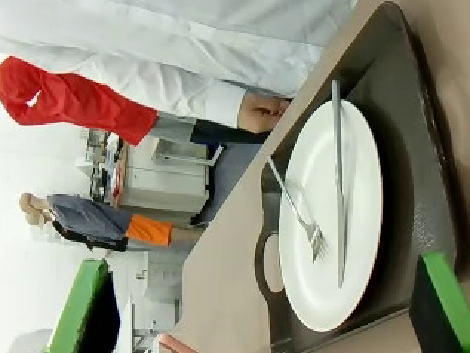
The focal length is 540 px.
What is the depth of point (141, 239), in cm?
468.4
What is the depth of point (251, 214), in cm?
90.7
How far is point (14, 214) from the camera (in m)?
5.107
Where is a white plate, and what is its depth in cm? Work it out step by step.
Position in the image: (320, 304)
Opposite edges: (330, 103), (330, 330)
Size in pixels = 330 - 103 = 227 px
Real size ≈ 25.4 cm
Distance from the camera = focal length × real size / size in pixels = 540 × 25.4 / 227 = 60.4 cm
